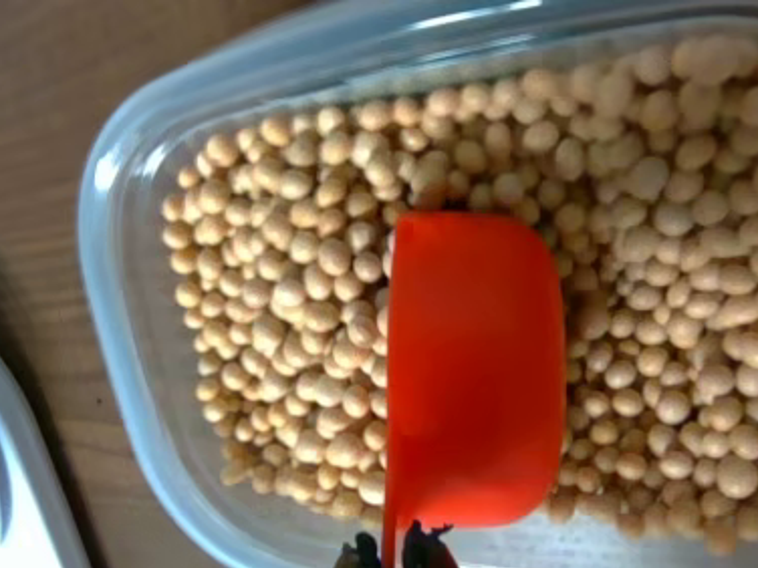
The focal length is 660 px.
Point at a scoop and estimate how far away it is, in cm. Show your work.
Pixel: (476, 315)
Opposite edges: (472, 526), (479, 214)
Apparent size = √((479 - 472)² + (526 - 214)²) = 312 px
True size ≈ 5.3 cm
Depth = focal length · true size / apparent size = 660 · 5.3 / 312 = 11.2 cm
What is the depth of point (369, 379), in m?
0.150
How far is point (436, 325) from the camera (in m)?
0.105
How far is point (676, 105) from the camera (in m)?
0.107
